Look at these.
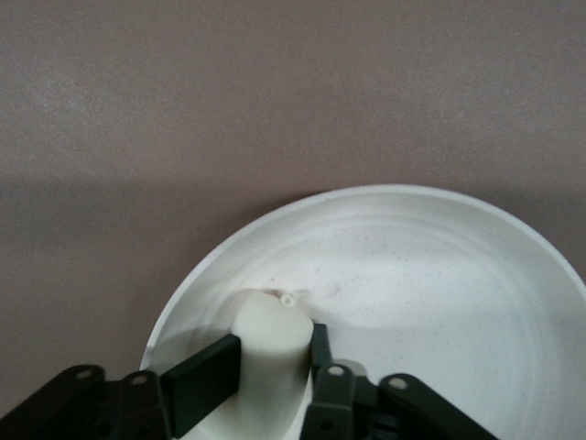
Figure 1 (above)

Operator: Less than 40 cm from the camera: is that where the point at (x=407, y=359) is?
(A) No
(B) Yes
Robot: (B) Yes
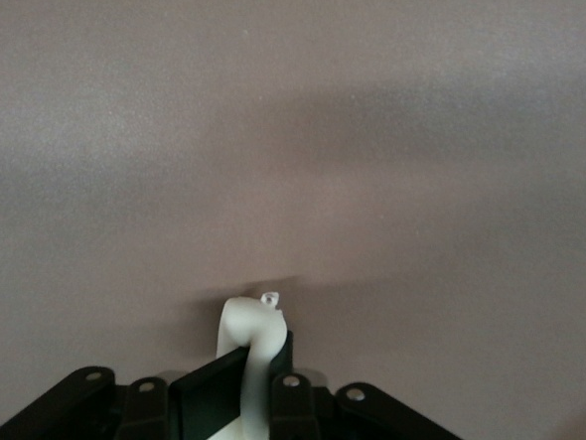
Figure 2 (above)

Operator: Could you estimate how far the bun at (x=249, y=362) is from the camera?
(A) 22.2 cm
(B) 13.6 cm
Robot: (B) 13.6 cm
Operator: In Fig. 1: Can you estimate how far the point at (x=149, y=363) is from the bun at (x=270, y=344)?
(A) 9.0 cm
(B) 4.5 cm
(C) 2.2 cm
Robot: (B) 4.5 cm
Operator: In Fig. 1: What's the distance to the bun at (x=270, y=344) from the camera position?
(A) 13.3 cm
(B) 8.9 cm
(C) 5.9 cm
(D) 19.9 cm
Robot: (A) 13.3 cm
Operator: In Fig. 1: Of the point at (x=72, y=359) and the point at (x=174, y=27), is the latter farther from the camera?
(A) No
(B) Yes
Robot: (A) No
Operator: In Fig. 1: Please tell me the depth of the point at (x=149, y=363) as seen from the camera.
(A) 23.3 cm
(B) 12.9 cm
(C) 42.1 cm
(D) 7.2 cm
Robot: (B) 12.9 cm
